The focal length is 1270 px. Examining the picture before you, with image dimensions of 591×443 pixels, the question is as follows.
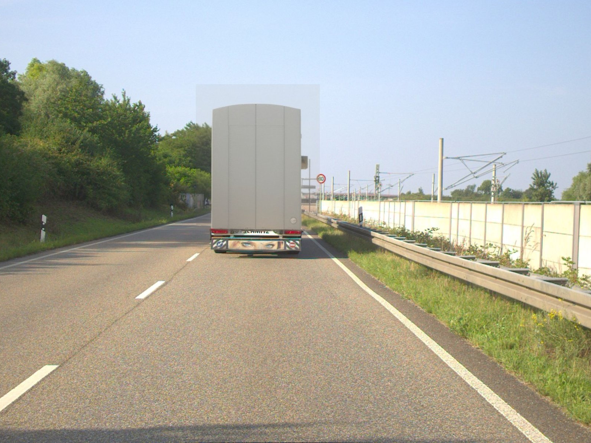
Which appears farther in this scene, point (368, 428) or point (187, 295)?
point (187, 295)

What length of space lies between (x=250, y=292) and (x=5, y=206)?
1076 inches

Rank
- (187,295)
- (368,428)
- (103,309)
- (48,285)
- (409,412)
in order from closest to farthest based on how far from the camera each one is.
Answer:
(368,428)
(409,412)
(103,309)
(187,295)
(48,285)

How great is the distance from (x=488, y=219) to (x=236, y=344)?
59407mm

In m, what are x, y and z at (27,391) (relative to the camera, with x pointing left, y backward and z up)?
(2.14, -10.08, -1.35)

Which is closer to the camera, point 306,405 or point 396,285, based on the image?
point 306,405

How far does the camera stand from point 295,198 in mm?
31825

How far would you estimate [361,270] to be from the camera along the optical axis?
91.6 ft

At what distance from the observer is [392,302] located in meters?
19.2

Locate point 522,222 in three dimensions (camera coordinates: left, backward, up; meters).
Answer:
(-10.95, -61.21, -0.05)

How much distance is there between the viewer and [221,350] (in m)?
12.9

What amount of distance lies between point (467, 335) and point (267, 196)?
18.2 m

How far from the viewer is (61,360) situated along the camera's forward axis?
475 inches

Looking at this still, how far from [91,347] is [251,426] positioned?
4823mm

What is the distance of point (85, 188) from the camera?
76175mm

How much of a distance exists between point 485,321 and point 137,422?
22.5 ft

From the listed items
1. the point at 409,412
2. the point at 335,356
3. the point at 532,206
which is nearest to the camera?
the point at 409,412

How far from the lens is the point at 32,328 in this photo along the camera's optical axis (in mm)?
14935

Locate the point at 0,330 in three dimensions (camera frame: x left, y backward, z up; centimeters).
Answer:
(341, -1456, -126)

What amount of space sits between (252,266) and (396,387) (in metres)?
18.6

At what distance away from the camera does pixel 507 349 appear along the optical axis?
12.7 m

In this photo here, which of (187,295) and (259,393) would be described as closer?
(259,393)

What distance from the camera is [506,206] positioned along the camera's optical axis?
65839 mm
